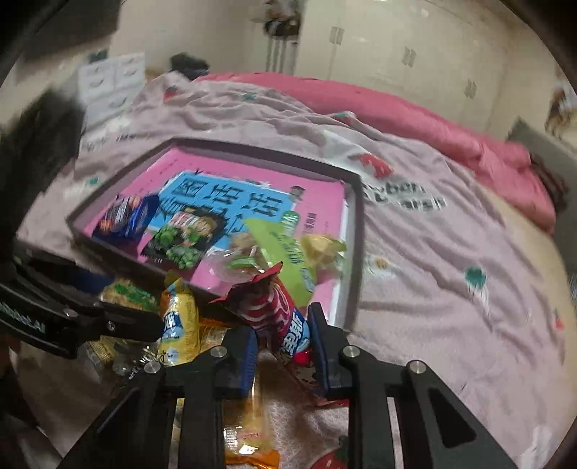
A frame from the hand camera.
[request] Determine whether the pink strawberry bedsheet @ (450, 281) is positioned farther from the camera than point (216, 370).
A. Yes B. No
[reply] A
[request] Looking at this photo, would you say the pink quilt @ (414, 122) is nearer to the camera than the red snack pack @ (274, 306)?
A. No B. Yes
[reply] A
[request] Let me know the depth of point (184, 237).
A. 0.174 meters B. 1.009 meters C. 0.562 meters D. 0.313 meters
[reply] A
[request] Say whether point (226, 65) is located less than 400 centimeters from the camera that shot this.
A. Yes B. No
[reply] A
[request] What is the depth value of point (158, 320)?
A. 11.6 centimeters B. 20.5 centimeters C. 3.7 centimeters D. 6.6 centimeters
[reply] A
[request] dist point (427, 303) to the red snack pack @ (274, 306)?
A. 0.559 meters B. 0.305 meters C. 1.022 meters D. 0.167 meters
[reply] D
